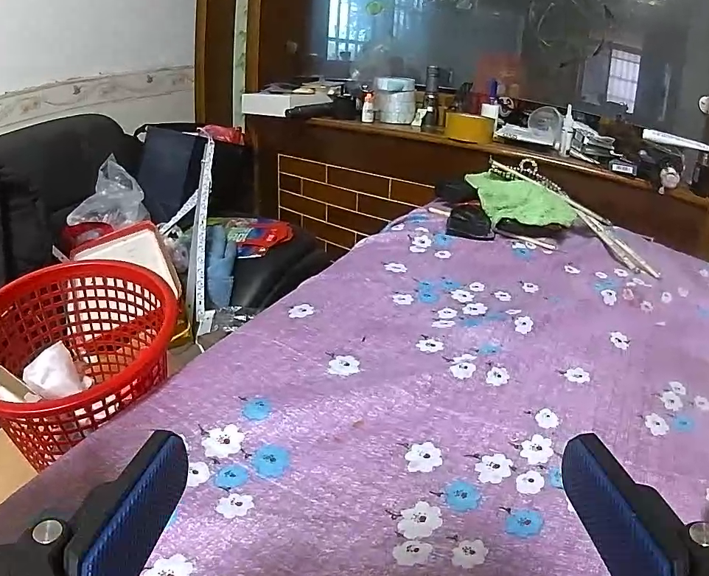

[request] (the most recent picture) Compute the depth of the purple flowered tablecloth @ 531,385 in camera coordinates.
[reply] 33.3 cm.
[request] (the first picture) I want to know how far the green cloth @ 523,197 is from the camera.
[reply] 61.5 cm.
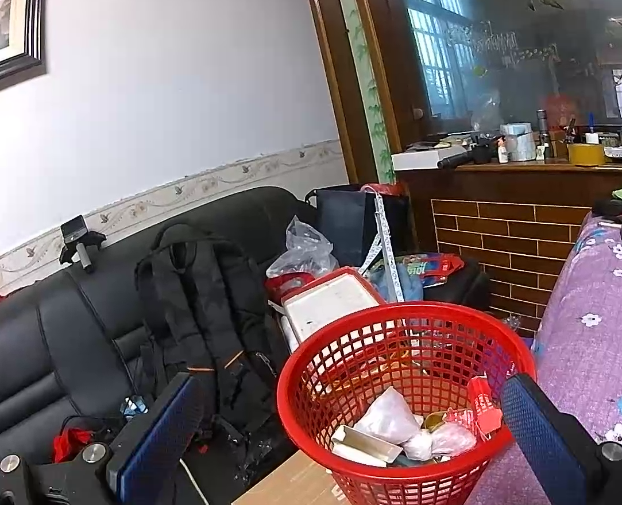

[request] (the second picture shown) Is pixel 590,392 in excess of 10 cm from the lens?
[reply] Yes.
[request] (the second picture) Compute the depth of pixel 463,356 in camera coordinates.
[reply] 32.0 cm.
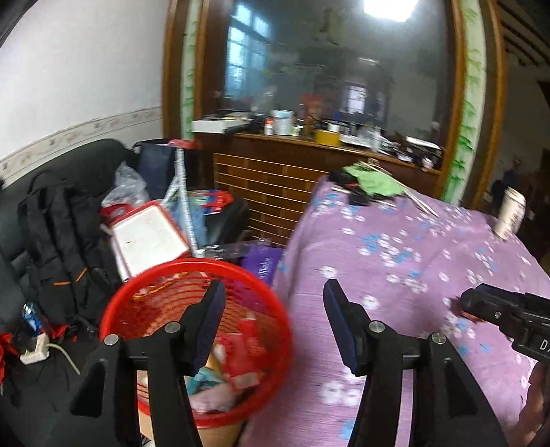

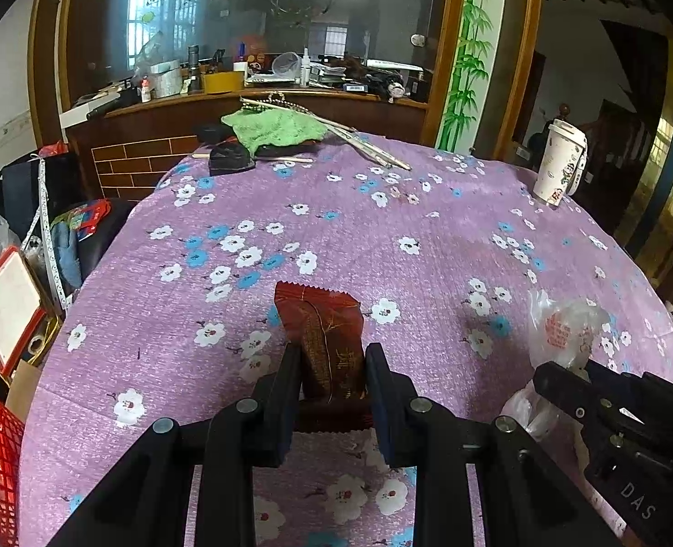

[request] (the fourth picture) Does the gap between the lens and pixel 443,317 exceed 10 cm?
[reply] Yes.
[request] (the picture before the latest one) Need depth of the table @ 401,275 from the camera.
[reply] 32.9 cm.
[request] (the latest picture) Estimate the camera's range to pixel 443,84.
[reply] 59.6 cm.
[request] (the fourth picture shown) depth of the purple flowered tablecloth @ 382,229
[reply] 29.1 cm.
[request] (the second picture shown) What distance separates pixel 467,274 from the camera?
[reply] 97.7 cm.
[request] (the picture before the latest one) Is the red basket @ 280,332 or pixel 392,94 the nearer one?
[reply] The red basket @ 280,332.
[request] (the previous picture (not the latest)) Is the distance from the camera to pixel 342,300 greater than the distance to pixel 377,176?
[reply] No.
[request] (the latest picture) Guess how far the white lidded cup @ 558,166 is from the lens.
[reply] 40.8 cm.
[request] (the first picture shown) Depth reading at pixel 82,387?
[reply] 34.0 cm.
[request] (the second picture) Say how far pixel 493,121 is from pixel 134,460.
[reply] 127.6 cm.
